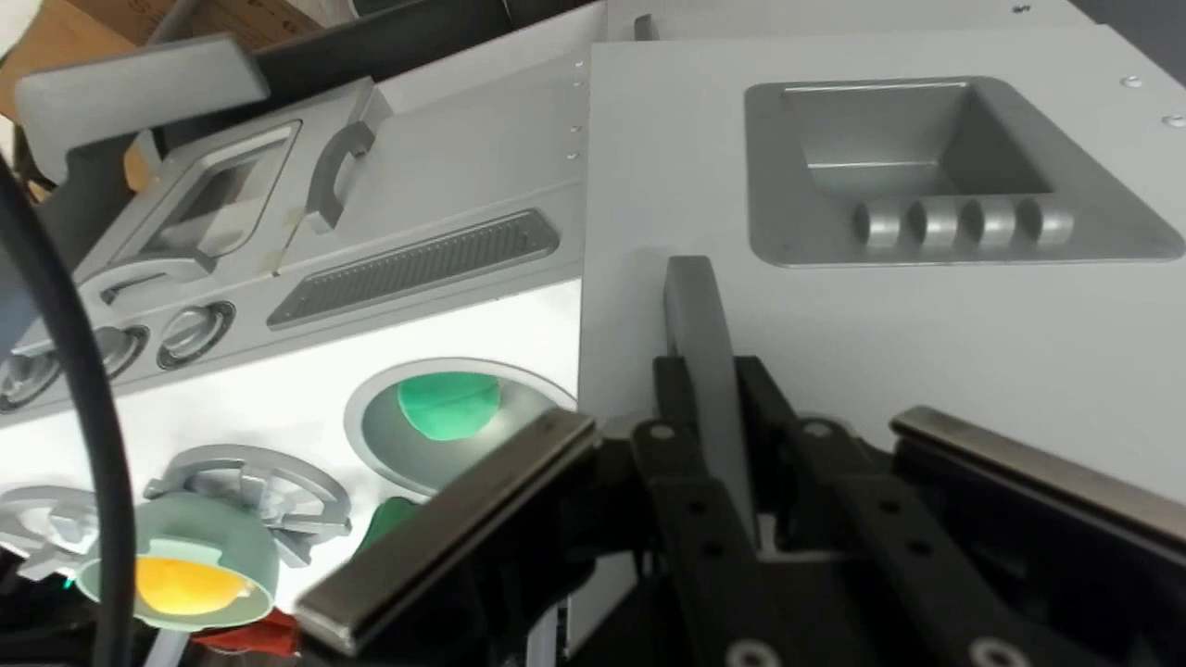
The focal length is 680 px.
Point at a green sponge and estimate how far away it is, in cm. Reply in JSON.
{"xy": [447, 399], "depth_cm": 42.4}
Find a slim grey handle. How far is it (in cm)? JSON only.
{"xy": [352, 142], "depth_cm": 52.4}
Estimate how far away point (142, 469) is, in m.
0.467
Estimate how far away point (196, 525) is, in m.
0.413
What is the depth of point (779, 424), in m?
0.133
